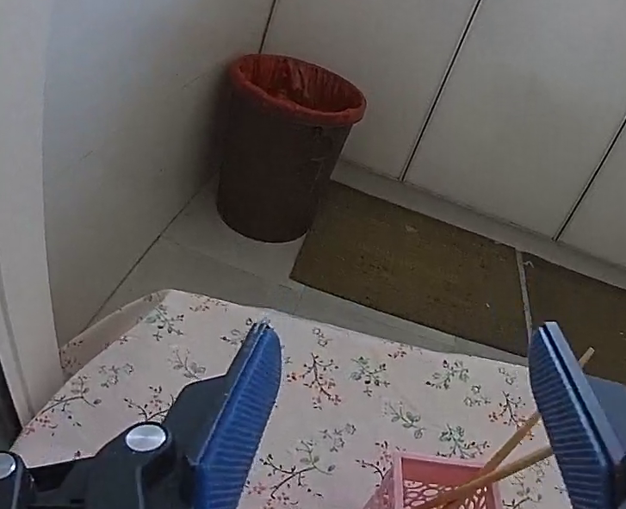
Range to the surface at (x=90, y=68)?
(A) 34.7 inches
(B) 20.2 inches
B
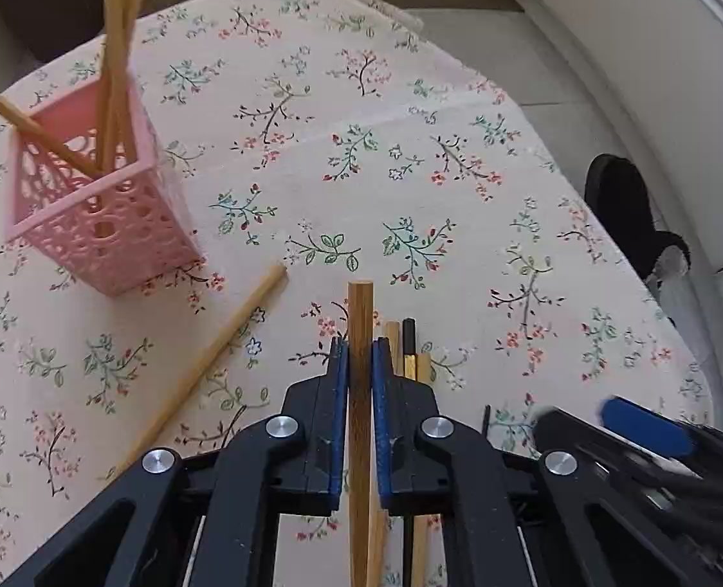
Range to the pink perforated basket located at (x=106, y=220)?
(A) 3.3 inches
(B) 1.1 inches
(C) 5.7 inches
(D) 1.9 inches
C
